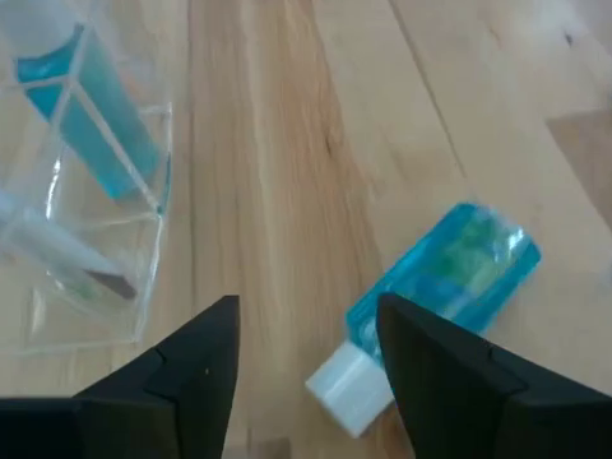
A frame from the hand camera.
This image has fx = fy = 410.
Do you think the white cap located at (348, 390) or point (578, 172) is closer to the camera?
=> The white cap located at (348, 390)
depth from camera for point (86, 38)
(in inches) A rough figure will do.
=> Approximately 5 inches
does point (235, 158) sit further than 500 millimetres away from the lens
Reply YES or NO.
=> NO
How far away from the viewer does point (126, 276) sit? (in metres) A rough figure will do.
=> Approximately 0.17 metres
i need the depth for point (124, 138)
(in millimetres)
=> Approximately 165 millimetres
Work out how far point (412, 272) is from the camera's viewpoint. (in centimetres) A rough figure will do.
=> Approximately 14 centimetres
